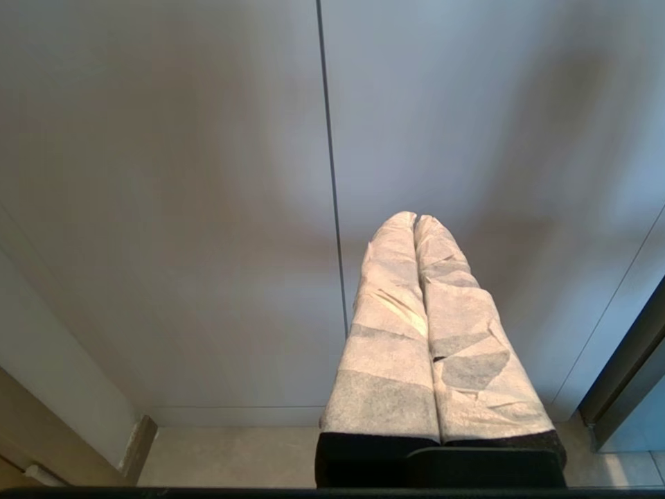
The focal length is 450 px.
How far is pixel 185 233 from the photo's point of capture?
0.71 meters

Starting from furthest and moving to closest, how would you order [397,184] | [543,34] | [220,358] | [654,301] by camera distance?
[220,358] → [654,301] → [397,184] → [543,34]

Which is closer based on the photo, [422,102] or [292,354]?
[422,102]

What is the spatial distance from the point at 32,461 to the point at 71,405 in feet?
0.38

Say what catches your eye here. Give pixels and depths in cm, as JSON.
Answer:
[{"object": "cabinet doors", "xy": [207, 172], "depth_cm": 62.3}]

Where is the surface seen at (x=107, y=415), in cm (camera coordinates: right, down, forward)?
(-49.4, 36.5, 104.9)

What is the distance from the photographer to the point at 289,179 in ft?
2.05

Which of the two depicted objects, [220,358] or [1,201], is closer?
[1,201]

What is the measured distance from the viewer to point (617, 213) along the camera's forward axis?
63.4 centimetres

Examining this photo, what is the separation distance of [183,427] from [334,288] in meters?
0.69

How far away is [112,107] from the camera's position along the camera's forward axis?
55.9 centimetres

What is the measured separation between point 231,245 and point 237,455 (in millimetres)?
673

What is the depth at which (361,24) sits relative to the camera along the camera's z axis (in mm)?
474

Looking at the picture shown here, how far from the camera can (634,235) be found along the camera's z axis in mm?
664

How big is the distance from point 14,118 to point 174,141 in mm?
181

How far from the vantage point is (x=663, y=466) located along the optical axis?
3.430 feet

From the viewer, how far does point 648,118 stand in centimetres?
52.7

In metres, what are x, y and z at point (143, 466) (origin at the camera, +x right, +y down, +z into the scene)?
(-0.457, 0.526, 1.146)
